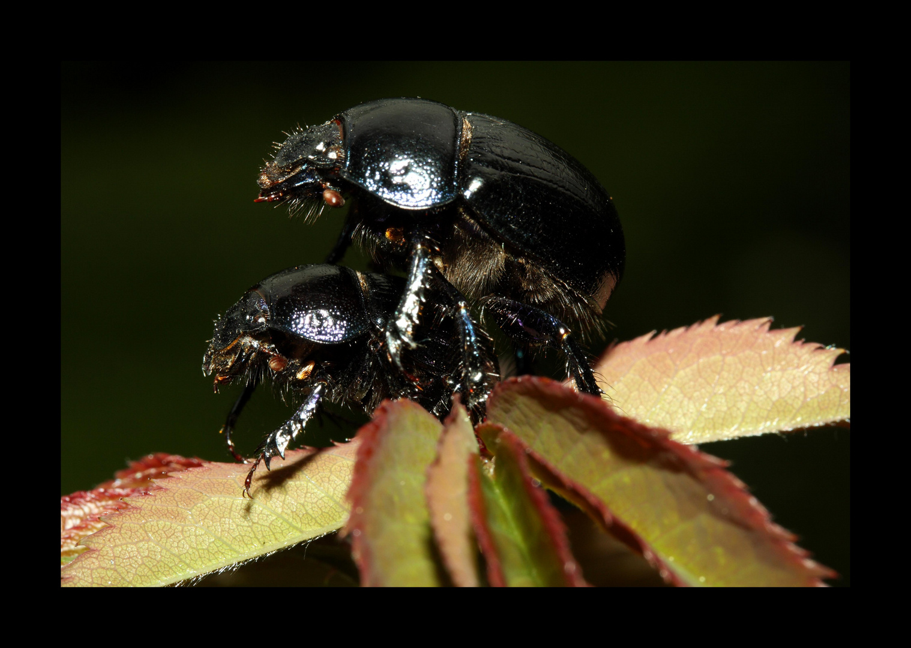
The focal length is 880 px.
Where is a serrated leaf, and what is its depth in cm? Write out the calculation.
Position in the image: (648, 489)
Edge pixels: (495, 393), (817, 582)
Size in the image = √((817 - 495)² + (582 - 393)²) = 373 px
Physical size ≈ 1.8 cm
Distance from the camera = focal length × physical size / size in the image = 880 × 1.8 / 373 = 4.2 cm
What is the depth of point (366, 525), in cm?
4.1
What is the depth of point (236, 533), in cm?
5.4
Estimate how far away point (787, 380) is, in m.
0.06
